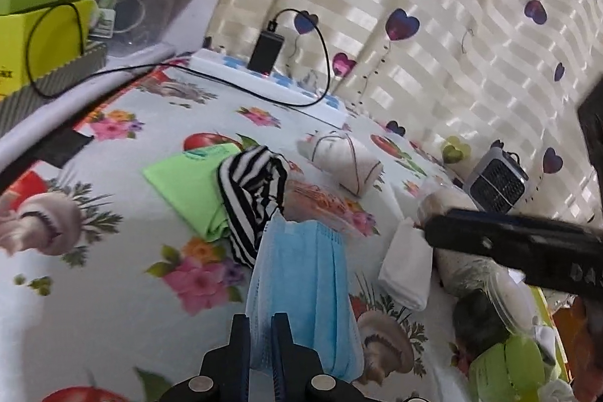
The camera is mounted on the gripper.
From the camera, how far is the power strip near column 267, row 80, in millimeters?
Roughly 404 millimeters from the viewpoint.
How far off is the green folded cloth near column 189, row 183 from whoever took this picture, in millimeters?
Depth: 219 millimeters.
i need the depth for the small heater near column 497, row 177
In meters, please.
0.44 meters, roughly.
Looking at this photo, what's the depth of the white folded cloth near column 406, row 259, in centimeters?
24 centimeters.
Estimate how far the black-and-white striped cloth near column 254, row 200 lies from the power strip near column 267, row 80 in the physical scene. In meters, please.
Close to 0.30 meters.
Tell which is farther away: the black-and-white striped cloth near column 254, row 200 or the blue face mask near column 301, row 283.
The black-and-white striped cloth, I'd say.
